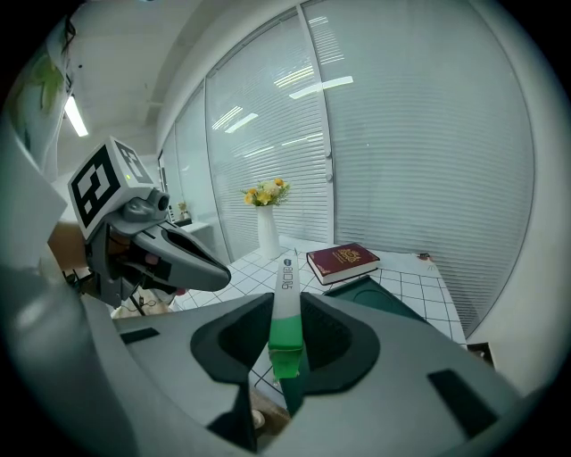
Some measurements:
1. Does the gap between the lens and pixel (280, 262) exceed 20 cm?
no
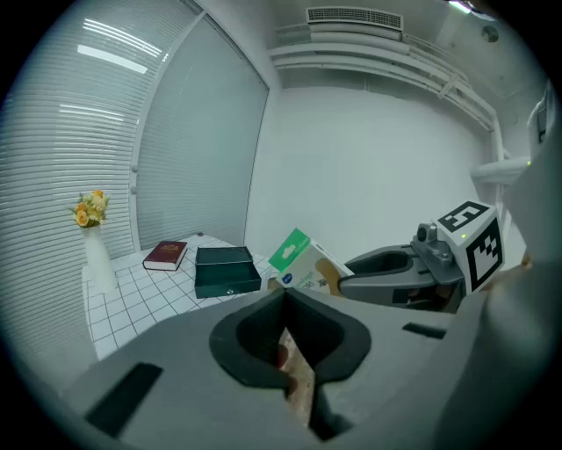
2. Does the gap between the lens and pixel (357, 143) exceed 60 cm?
yes
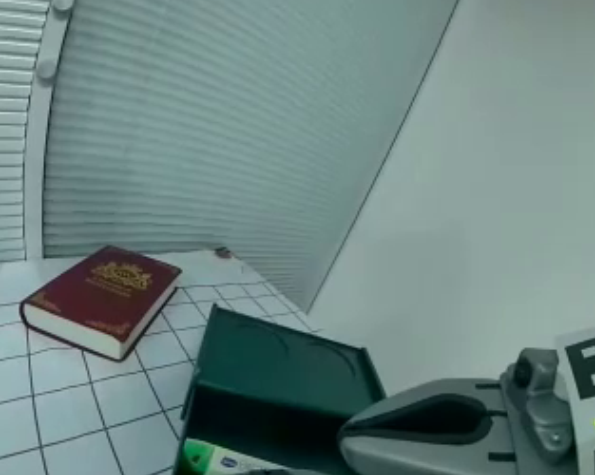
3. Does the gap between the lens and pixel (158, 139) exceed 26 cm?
yes
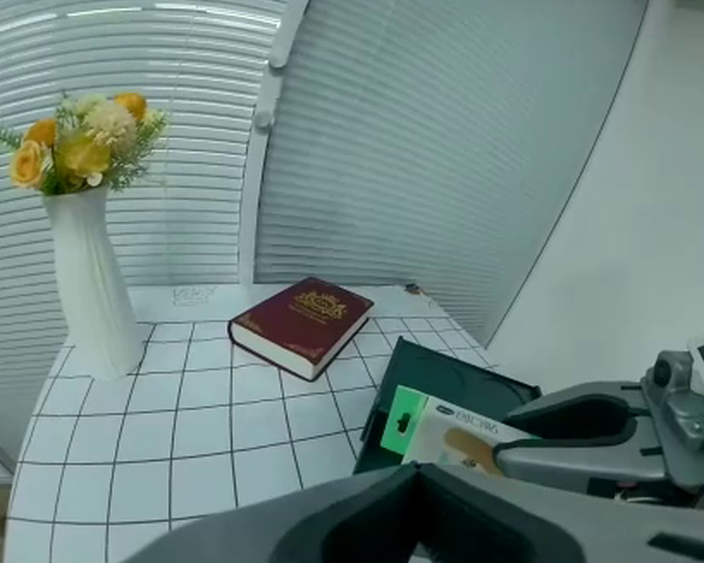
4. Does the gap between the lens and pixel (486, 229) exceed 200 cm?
no
